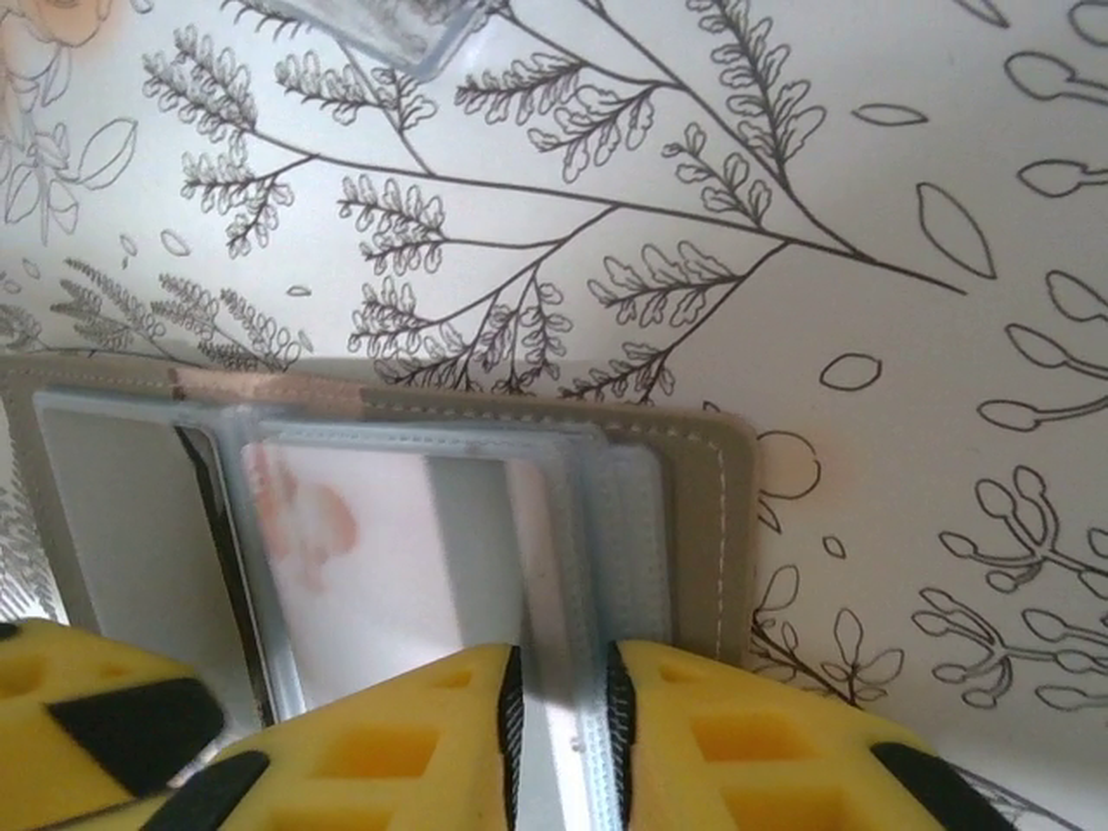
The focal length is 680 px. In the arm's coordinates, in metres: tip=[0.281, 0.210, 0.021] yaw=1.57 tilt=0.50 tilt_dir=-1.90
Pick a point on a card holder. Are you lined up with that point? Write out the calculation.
Card holder: pixel (702, 502)
Spot straight below the gripper: (567, 672)
Error right in the image: about 0.016 m
Error up in the image: about 0.026 m
Image right, in the arm's axes = (cos(yaw), sin(yaw)) = (cos(1.57), sin(1.57)) = (0.001, 1.000)
Image up, in the arm's axes = (-sin(yaw), cos(yaw)) = (-1.000, 0.001)
Move = error right * image right + error up * image up = 0.016 * (0.001, 1.000) + 0.026 * (-1.000, 0.001) = (-0.026, 0.016) m
New position = tip + move = (0.281, 0.210) + (-0.026, 0.016) = (0.255, 0.226) m
Distance to move = sqrt((-0.026)^2 + 0.016^2) = 0.031 m
Lined up (within 0.02 m)? 0.031 >= 0.02, so no
